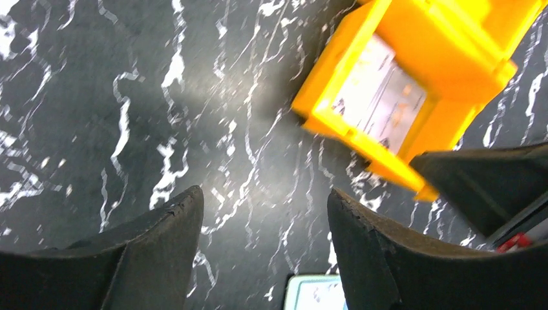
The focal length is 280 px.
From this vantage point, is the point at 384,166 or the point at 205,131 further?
the point at 205,131

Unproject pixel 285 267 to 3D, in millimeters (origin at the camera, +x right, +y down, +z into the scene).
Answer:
(18, 118, 301)

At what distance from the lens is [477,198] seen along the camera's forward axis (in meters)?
0.197

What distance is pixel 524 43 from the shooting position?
13.00 inches

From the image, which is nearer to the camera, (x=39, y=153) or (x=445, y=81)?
(x=39, y=153)

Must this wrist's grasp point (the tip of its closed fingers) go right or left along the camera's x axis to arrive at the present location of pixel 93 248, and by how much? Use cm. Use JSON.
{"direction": "left", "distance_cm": 4.0}

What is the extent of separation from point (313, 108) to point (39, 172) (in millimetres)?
223

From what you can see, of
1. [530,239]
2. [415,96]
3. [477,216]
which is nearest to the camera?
[530,239]

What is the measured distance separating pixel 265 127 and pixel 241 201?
75 millimetres

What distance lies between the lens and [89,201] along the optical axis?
238 mm

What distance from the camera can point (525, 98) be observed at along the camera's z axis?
347 mm

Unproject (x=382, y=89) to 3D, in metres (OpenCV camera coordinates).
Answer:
(0.114, -0.068, 0.277)

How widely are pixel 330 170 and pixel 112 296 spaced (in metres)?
0.252

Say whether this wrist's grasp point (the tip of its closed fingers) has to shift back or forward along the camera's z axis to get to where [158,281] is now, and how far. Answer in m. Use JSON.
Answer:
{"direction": "back", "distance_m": 0.061}

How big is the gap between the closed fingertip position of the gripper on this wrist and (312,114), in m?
0.073

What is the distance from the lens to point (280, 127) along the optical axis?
270 mm

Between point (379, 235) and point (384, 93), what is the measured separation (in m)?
0.232

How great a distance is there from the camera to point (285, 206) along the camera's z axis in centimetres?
28.7

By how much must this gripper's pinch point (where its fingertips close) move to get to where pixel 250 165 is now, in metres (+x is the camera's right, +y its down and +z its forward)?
(-0.015, -0.011, 0.120)

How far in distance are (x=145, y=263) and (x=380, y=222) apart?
0.075 metres

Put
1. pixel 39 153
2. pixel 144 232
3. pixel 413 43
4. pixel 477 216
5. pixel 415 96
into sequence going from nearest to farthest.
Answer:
pixel 144 232, pixel 477 216, pixel 39 153, pixel 413 43, pixel 415 96

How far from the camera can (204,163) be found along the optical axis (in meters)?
0.257

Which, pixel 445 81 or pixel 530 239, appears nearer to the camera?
pixel 530 239

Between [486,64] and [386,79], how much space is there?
7.8 centimetres

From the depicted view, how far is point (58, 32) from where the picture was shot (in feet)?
0.688

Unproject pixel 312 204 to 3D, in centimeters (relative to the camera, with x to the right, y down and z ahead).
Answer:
(4.6, 4.9, 29.5)

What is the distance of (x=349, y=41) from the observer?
0.653ft
